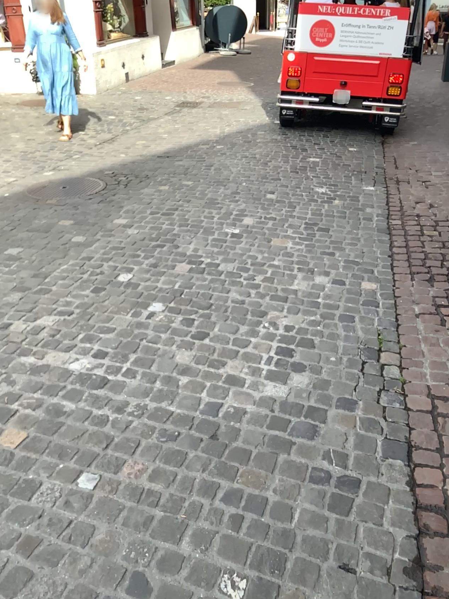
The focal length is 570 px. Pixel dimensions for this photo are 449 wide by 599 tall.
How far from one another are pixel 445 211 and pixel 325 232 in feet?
3.57

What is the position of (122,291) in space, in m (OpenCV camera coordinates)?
(-0.58, -0.05, 3.26)

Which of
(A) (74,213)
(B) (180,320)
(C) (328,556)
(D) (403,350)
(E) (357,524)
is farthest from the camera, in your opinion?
(A) (74,213)

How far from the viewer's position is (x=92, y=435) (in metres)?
2.19

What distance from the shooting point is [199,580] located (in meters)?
1.65

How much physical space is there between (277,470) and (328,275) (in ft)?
5.65

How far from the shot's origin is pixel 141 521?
1.83 m

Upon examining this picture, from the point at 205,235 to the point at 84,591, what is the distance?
275 centimetres

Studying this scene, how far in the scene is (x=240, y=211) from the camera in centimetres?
447

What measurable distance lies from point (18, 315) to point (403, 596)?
2251 millimetres

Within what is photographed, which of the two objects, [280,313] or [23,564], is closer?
[23,564]

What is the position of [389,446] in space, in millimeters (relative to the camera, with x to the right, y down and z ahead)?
(627, 558, 2184)

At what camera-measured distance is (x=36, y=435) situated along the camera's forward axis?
7.17ft

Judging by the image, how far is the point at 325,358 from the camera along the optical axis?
2.71 m

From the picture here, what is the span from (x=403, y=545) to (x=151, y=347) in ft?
4.67

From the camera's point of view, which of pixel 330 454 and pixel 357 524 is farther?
pixel 330 454

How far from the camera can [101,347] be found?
273cm

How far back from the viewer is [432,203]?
15.4 ft

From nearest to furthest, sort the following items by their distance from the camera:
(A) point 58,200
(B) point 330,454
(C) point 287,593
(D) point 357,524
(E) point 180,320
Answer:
(C) point 287,593 → (D) point 357,524 → (B) point 330,454 → (E) point 180,320 → (A) point 58,200

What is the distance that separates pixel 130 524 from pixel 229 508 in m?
0.33

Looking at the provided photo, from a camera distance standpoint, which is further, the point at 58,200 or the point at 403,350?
the point at 58,200

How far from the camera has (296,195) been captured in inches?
190

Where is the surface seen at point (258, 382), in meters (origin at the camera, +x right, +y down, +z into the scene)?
(0.15, 0.37, 2.53)
